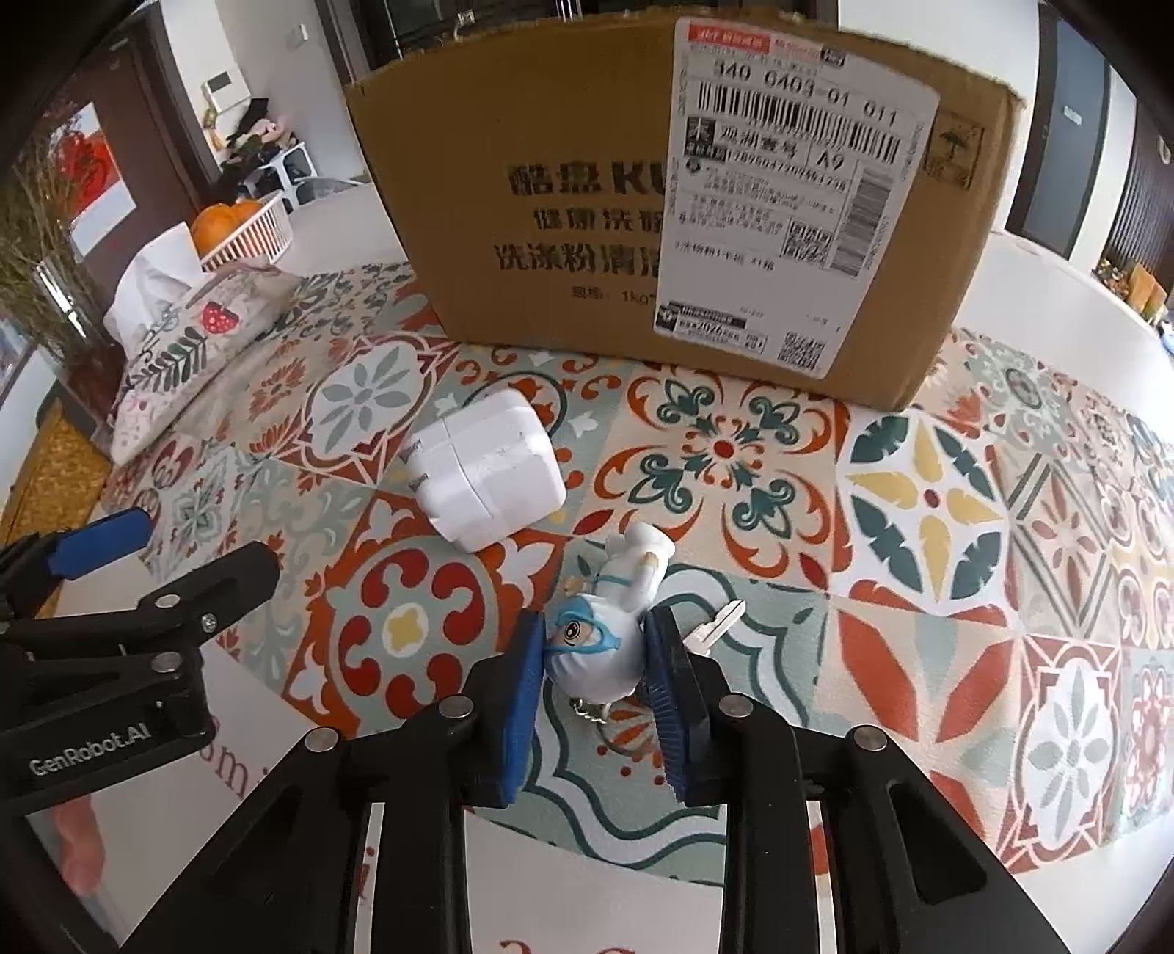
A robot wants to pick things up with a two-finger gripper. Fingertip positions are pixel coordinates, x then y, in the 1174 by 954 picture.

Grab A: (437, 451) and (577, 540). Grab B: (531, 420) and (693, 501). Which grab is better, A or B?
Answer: A

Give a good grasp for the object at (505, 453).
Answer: [[398, 525], [597, 451]]

